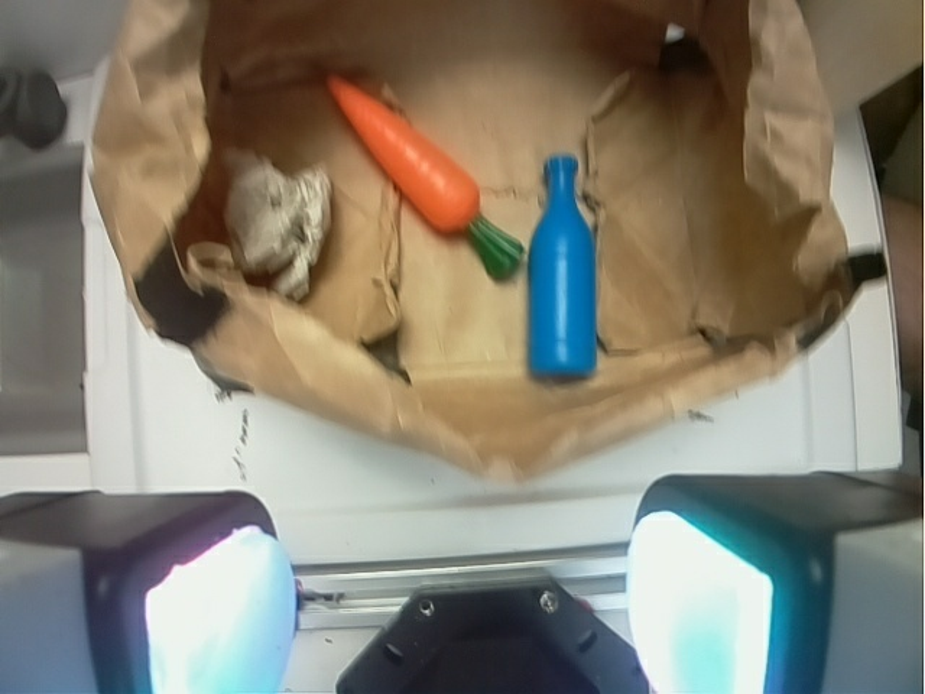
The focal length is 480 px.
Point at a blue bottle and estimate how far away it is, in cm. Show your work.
Position in the image: (564, 268)
Opposite edges: (562, 156), (562, 378)
Span in pixels = 378 - 156 = 222 px
Actual span ≈ 10.9 cm
Depth = focal length × actual span / span in pixels = 480 × 10.9 / 222 = 23.6 cm
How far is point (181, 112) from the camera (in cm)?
15.0
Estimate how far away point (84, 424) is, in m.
0.25
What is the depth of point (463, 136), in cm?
25.1
